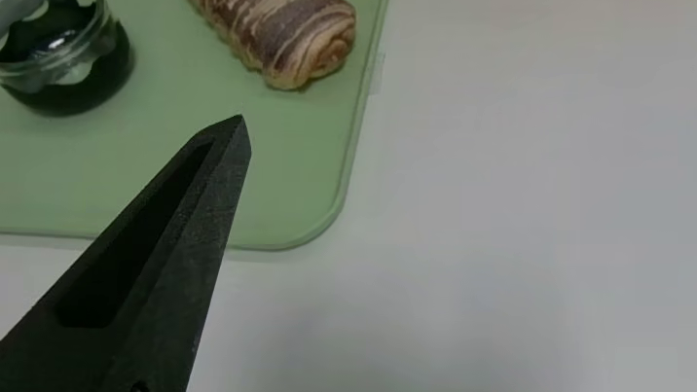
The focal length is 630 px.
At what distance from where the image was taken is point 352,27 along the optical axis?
0.373 meters

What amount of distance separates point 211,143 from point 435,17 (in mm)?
318

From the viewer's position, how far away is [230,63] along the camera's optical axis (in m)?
0.406

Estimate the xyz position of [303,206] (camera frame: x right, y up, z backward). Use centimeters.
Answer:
(-2.2, -0.5, -33.8)

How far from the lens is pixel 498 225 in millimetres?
311

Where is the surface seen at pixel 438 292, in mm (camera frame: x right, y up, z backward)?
(43, -45, -298)

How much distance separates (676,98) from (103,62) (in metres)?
0.331

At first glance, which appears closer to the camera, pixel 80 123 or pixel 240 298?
pixel 240 298

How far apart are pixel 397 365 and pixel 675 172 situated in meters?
0.171

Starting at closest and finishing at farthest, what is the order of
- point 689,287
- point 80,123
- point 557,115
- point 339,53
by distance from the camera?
point 689,287
point 557,115
point 339,53
point 80,123

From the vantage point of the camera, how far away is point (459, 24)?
1.291 ft

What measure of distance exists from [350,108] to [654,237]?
7.10 inches

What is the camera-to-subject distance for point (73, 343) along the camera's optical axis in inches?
2.96

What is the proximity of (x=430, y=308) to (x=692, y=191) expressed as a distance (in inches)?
5.74

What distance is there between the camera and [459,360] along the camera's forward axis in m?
0.279

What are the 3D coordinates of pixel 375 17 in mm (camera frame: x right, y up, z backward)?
(18, 117, -407)

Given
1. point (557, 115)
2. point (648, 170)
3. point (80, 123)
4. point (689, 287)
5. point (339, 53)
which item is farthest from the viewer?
point (80, 123)

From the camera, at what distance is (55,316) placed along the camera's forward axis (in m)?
0.079

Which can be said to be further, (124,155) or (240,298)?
(124,155)

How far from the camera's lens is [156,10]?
448 mm

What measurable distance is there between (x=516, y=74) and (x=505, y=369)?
0.576 ft

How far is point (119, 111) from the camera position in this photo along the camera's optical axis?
0.400 metres

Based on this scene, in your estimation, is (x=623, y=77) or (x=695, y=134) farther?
(x=623, y=77)
